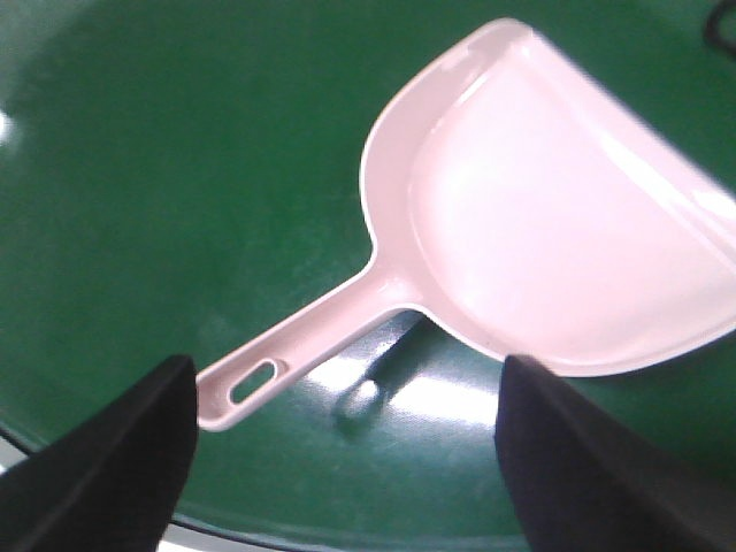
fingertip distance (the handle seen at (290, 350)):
7.1 inches
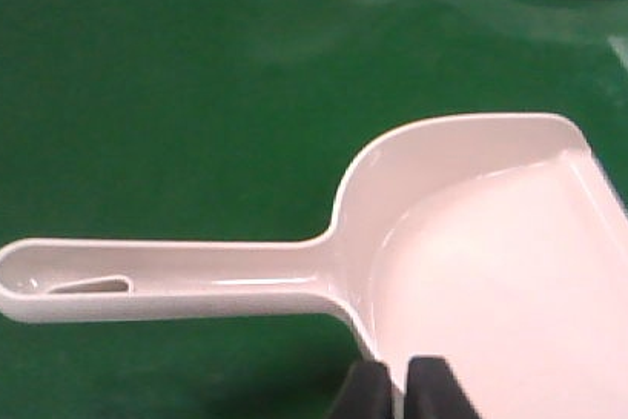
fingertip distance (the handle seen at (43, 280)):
7.8 inches
